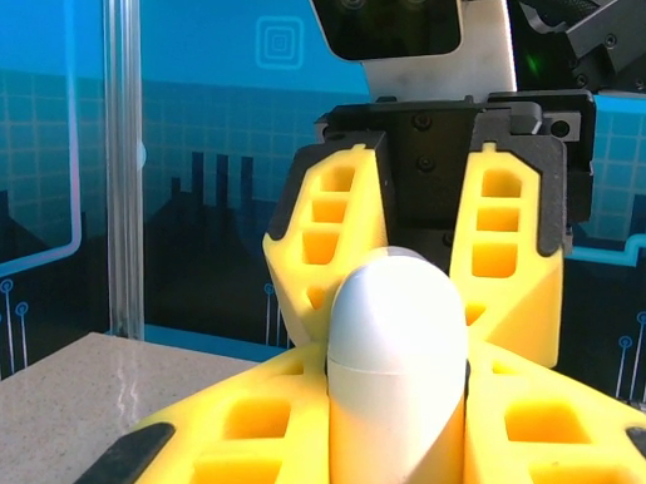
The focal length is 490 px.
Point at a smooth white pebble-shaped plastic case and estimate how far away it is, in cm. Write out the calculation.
Location: (395, 373)
Edge pixels: (326, 372), (467, 372)
Size in the image = 467 - 326 = 141 px
True size ≈ 2.0 cm
Distance from the camera = focal length · true size / size in the image = 490 · 2.0 / 141 = 7.0 cm
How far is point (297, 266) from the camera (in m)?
0.122
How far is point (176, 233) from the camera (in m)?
0.802
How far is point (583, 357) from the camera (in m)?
0.691
